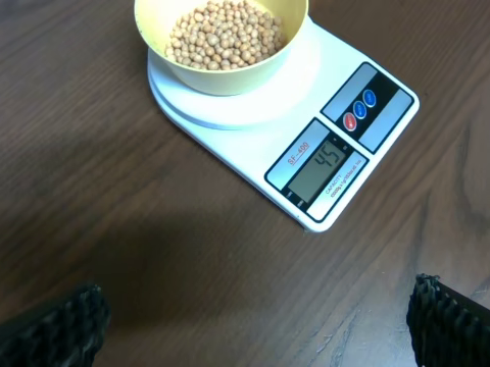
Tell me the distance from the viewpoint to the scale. 260 mm
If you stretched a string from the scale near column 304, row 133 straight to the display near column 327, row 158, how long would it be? 27 mm
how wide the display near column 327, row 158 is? 19 mm
